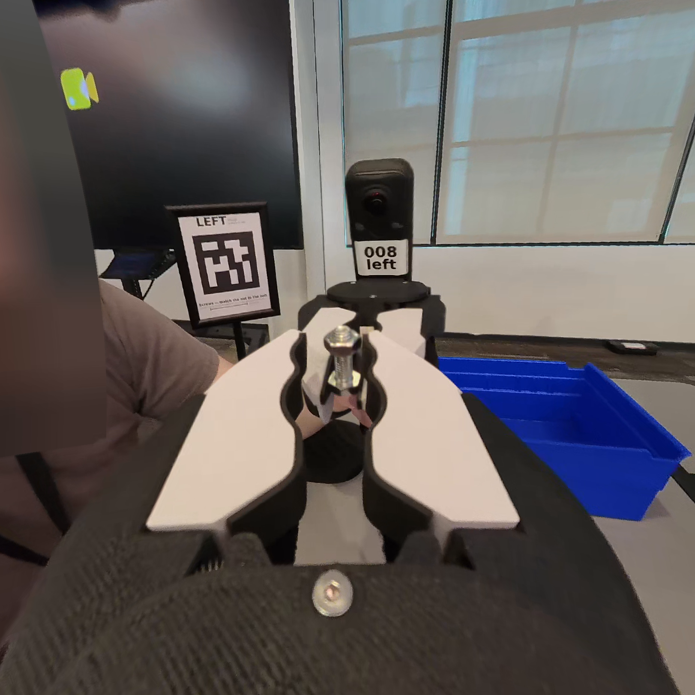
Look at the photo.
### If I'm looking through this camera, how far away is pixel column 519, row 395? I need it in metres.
Approx. 0.553 m.

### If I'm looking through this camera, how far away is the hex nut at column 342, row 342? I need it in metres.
Approx. 0.135 m.

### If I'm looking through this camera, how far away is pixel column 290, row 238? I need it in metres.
Approx. 1.455 m.

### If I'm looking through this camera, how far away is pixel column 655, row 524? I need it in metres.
Approx. 0.382 m.

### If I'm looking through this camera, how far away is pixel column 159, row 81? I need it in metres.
Approx. 1.343 m.

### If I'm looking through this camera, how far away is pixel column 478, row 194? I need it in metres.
Approx. 2.640 m.

